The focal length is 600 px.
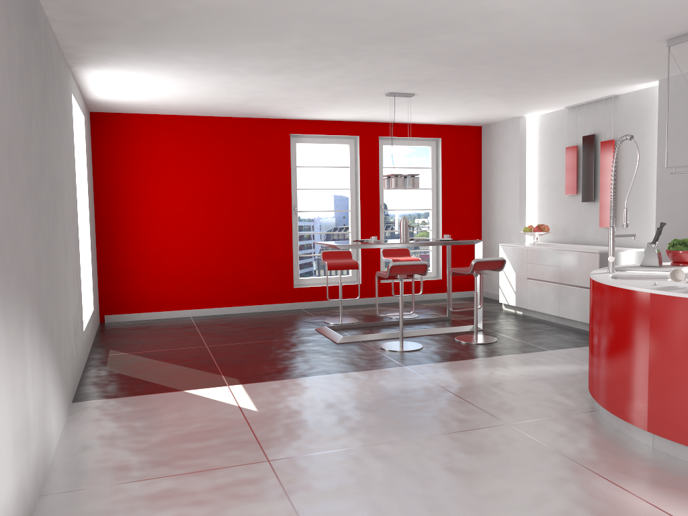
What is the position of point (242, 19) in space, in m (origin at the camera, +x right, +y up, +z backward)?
(-0.67, 1.57, -3.93)

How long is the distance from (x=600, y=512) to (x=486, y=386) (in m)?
1.89

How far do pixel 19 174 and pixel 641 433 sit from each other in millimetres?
3486

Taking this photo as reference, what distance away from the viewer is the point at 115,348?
5.99 metres

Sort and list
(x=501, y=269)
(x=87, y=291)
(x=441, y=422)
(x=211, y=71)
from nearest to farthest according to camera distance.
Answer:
(x=441, y=422) < (x=211, y=71) < (x=501, y=269) < (x=87, y=291)

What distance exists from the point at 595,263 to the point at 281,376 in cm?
357

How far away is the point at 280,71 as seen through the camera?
17.6 feet

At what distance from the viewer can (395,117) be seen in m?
8.06

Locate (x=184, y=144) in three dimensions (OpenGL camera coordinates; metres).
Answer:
(-2.05, 1.46, -7.64)

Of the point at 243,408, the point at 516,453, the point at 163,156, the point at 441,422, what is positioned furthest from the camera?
the point at 163,156

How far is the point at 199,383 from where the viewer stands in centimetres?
469

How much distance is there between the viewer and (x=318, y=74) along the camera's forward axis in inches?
218

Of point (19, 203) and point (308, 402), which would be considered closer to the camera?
point (19, 203)

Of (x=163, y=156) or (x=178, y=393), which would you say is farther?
(x=163, y=156)

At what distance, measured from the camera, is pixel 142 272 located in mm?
7571

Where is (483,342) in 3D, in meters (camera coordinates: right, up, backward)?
(1.39, -0.84, -5.93)

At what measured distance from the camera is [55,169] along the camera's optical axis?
390cm

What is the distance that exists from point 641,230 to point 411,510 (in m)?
5.08

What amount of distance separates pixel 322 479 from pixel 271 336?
354cm

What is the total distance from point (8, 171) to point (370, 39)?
2827 mm

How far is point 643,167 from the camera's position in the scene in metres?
6.45

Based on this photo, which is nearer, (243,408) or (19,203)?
(19,203)

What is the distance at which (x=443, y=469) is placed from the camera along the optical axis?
3.04 m
